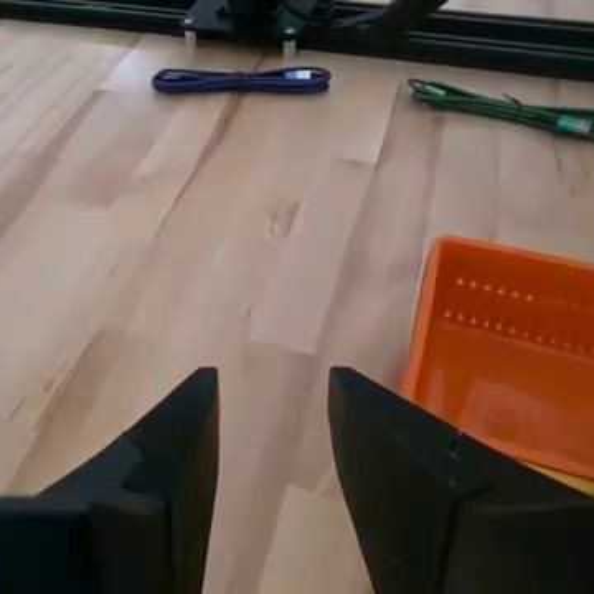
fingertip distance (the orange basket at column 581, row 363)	26.5 centimeters
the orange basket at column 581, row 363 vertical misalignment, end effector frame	down by 7.8 centimeters
